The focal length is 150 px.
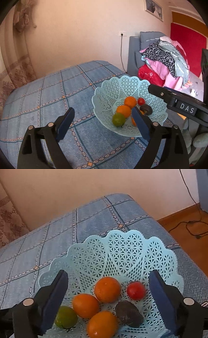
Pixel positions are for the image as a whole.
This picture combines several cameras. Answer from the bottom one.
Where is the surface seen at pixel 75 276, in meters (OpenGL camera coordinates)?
(-0.052, -0.043, -0.267)

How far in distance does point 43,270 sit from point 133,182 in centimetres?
107.4

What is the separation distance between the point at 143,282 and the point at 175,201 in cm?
135.6

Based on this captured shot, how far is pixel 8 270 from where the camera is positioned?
1.390 ft

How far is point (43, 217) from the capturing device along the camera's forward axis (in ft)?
3.973

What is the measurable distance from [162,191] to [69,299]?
1296 millimetres

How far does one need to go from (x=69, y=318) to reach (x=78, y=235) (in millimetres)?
247

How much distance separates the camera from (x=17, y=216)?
1108 mm

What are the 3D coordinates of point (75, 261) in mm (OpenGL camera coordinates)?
(-53, -15, -272)

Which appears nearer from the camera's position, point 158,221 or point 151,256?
point 151,256

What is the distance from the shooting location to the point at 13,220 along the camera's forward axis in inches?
43.36

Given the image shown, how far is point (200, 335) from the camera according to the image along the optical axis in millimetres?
50

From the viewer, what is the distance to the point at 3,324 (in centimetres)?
6.5

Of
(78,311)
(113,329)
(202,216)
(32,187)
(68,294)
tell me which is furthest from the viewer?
(202,216)

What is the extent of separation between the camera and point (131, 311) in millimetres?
163

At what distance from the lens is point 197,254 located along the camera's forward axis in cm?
101.2
